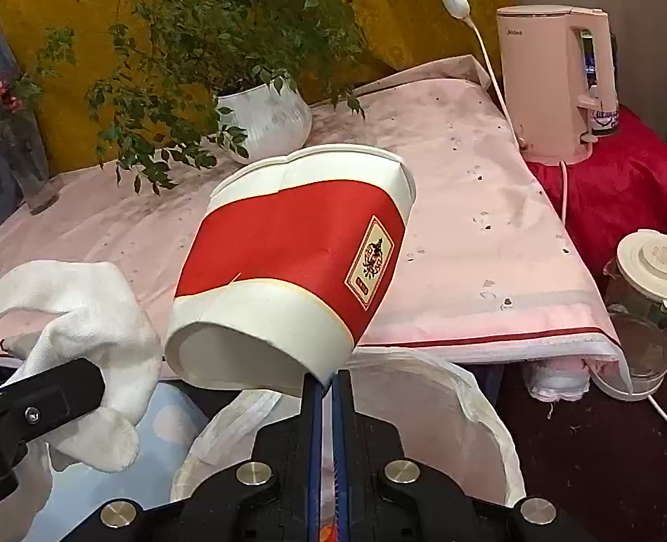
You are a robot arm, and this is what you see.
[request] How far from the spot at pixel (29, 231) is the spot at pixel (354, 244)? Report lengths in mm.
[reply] approximately 1042 millimetres
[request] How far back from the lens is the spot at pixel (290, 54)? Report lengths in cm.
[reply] approximately 52.3 centimetres
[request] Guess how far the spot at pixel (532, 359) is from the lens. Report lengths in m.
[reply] approximately 0.305 metres
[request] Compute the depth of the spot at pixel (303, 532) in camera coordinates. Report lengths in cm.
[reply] approximately 6.6 centimetres
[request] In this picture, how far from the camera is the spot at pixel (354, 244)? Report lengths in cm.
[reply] approximately 12.7 centimetres
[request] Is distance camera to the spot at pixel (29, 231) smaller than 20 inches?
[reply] no
